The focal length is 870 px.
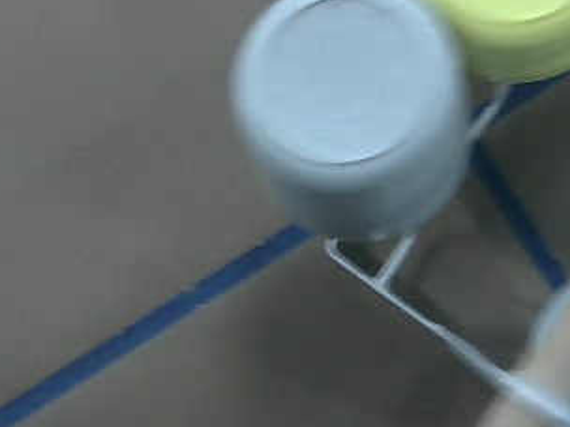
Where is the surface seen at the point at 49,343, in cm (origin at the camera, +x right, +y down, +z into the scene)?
(-9.9, 5.5, 38.8)

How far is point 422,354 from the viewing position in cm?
37.5

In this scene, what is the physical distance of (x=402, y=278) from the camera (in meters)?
0.377

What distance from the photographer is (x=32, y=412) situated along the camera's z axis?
387 millimetres

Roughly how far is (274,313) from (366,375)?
47mm

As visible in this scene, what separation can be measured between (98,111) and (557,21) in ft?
0.753

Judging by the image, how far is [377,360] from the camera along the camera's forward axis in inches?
14.82

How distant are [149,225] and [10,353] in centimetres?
7.9

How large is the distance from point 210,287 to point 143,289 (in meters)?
0.029

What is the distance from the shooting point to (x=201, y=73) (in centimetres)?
38.7

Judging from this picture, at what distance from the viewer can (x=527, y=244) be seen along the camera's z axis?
1.225 ft

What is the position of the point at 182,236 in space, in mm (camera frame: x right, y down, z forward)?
(-44, 10, 385)

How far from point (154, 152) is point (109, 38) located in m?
0.055

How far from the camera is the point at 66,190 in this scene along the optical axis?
390mm

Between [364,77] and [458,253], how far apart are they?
17.6cm

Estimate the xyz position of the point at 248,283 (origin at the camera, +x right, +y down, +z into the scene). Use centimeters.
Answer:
(-1.5, 3.0, 38.2)

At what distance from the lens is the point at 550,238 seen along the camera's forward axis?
0.373 meters

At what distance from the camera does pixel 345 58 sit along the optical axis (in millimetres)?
218
